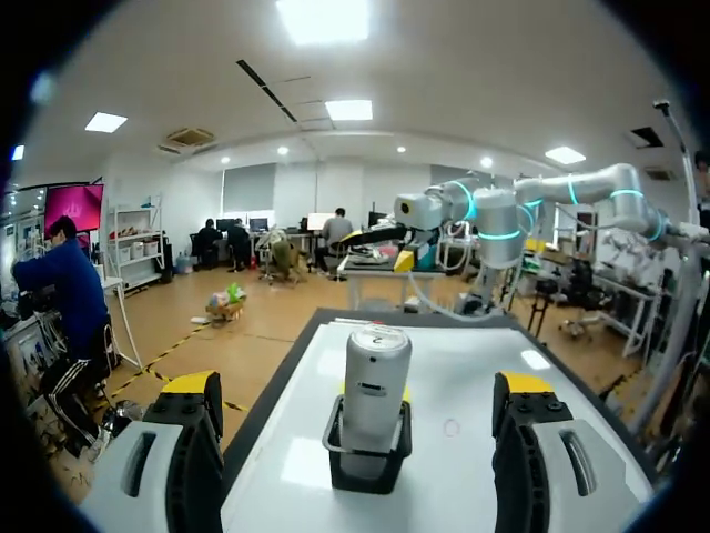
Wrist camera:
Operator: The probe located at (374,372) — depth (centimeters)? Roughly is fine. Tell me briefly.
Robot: The probe located at (374,372) sits 15 centimeters from the camera.
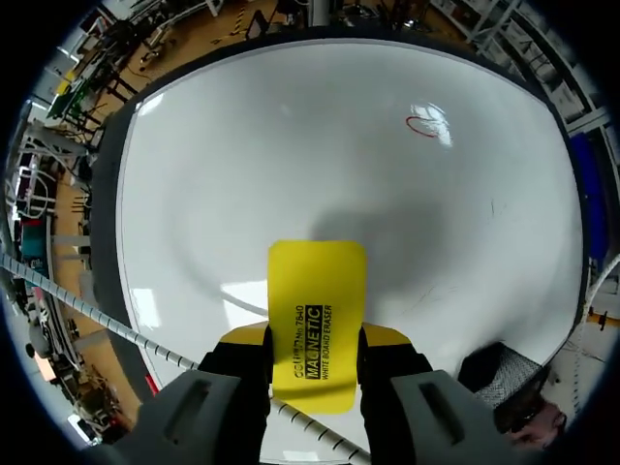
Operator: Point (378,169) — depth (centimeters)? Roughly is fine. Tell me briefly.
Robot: Point (378,169) sits 16 centimeters from the camera.
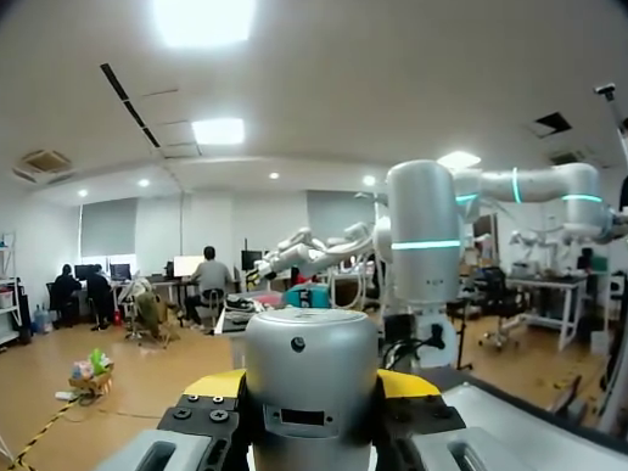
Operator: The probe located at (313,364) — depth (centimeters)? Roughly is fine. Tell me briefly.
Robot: The probe located at (313,364) sits 7 centimeters from the camera.
